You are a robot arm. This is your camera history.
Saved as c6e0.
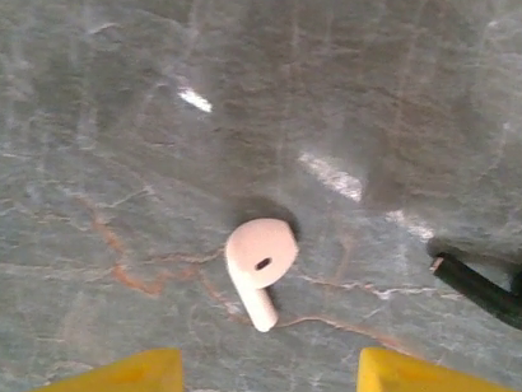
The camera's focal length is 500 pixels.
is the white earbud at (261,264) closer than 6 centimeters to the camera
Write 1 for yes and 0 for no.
0
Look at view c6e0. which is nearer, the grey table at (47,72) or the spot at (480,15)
spot at (480,15)
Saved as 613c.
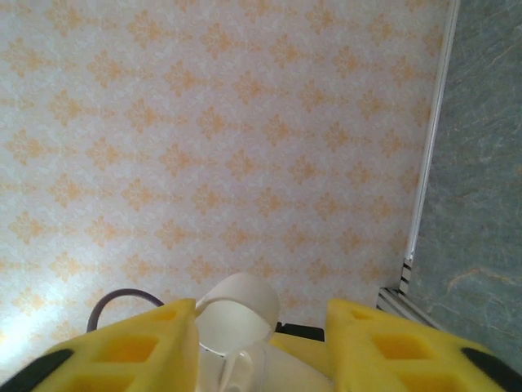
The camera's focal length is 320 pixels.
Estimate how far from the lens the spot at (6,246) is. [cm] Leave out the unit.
55.8
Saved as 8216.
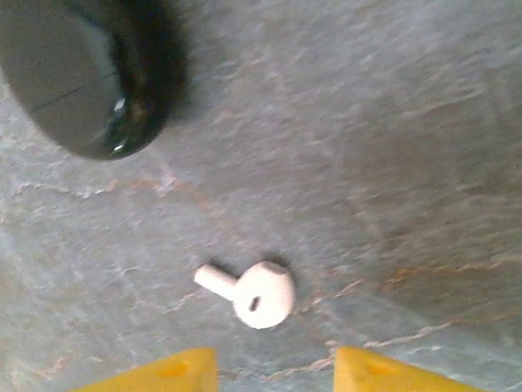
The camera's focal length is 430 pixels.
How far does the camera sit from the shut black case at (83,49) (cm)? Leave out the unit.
8.8
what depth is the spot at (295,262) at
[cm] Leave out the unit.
11.0
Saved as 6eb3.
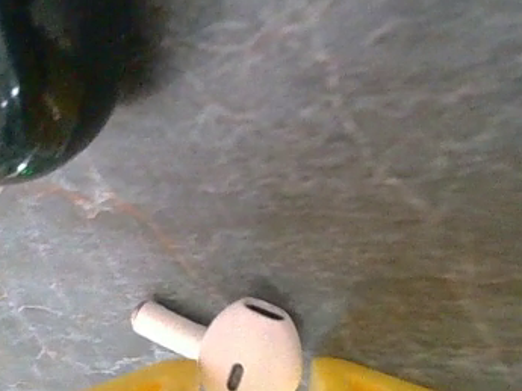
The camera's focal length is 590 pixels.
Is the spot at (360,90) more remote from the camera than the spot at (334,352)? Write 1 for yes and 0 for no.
0
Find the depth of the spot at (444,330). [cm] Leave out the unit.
7.7
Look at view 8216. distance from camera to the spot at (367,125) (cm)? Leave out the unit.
8.1
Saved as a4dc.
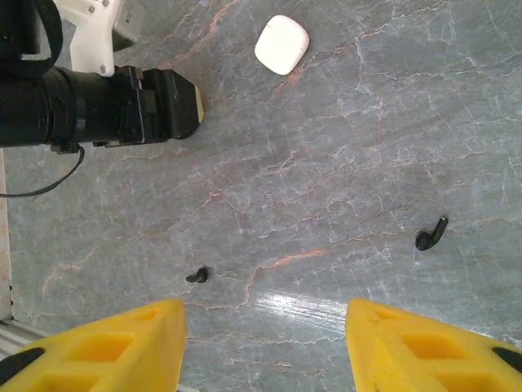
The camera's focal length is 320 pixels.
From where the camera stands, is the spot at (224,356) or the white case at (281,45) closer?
white case at (281,45)
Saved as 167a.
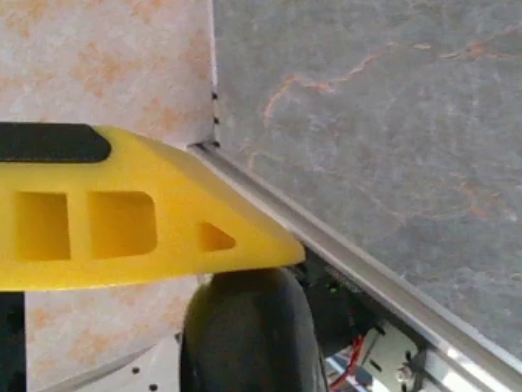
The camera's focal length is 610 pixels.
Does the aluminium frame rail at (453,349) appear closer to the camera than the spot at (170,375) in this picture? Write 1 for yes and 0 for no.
1
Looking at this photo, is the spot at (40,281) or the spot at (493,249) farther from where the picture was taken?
spot at (493,249)
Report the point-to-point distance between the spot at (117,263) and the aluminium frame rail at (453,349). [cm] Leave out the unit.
38.0
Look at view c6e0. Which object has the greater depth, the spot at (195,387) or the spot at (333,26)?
spot at (195,387)
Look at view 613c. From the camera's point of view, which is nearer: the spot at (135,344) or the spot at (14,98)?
spot at (135,344)
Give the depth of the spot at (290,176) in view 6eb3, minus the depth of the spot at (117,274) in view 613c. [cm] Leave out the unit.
-52.9
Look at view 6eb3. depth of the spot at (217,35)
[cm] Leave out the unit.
6.7
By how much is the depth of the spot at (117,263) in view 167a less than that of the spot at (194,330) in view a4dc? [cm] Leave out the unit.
28.3
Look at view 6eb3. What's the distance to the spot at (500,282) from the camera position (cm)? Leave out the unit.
6.8
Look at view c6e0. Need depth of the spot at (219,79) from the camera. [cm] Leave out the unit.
10.2
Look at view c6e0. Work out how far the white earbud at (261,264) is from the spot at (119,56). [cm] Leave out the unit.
5.4
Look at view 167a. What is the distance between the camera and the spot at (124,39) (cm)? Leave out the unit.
66.7
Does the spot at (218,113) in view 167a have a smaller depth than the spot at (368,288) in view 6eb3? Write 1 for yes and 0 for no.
0
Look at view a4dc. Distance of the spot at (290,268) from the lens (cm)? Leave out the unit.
31.8
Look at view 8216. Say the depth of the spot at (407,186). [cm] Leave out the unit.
8.3
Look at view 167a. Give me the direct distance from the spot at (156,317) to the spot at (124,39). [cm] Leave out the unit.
36.9
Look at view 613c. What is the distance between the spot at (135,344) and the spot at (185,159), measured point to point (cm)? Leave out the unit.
53.9
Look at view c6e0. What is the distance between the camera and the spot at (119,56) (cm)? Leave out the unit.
10.3
